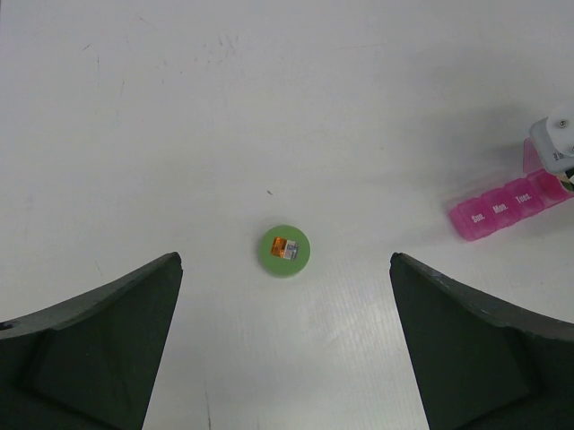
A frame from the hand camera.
**Question:** Tell me if the point at (411, 129) is farther away than the green bottle cap at (285, 250).
**Answer:** yes

**Question:** Tell me if the point at (232, 142) is farther away than the point at (243, 327).
**Answer:** yes

**Question:** Tell me if the point at (80, 93) is farther away than the point at (474, 216).
**Answer:** yes

**Question:** Tell me if the strip at (503, 208) is farther away than the point at (133, 329).
**Answer:** yes

**Question:** Need depth of the point at (311, 370) from the camera. A rough figure will do. Tell me briefly.
**Answer:** 32 centimeters, roughly.

**Question:** If you stretched a string from the strip at (503, 208) straight to the point at (311, 370), how long would it be? A rough figure will do. Tell me briefly.
**Answer:** ~25 centimeters

**Question:** Please give distance of the point at (411, 129) from the point at (474, 216). A rough figure will do. Tell me briefly.
**Answer:** The distance is about 12 centimeters.

**Question:** Between the green bottle cap at (285, 250) and the point at (133, 329), how far is it? A rough figure will do. Tell me briefly.
**Answer:** ~23 centimeters

